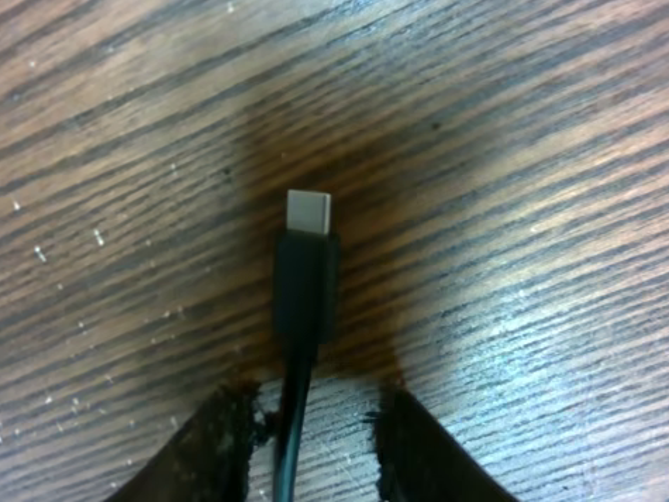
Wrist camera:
the charger at column 304, row 282 distance to camera = 0.08 meters
claw alignment to the charger at column 304, row 282 = 0.00 meters left, 0.03 meters up
